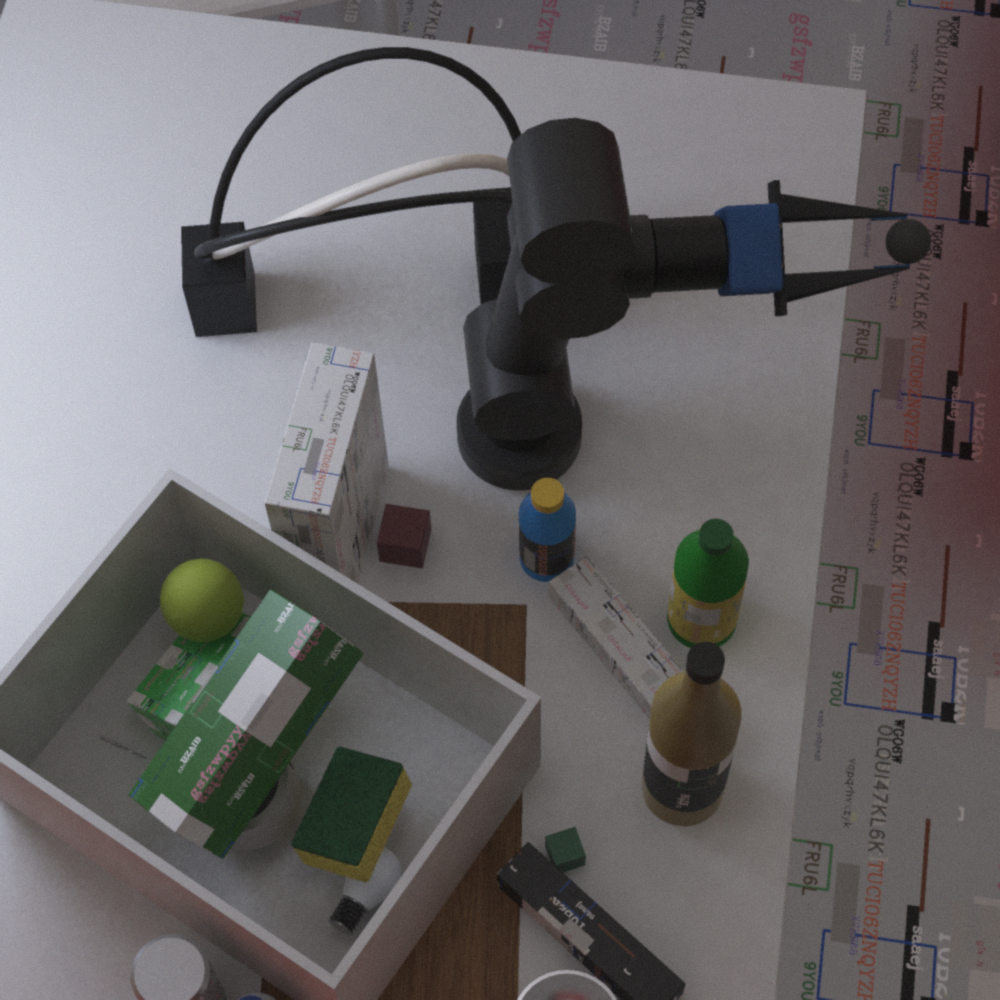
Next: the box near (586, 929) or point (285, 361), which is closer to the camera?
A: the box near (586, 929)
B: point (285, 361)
A
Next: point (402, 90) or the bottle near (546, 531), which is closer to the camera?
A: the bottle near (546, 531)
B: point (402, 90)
A
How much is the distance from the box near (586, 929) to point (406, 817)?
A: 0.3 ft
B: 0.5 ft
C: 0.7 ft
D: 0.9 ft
C
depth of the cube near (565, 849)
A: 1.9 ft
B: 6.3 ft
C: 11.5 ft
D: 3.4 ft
B
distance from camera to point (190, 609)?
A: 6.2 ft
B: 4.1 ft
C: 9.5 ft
A
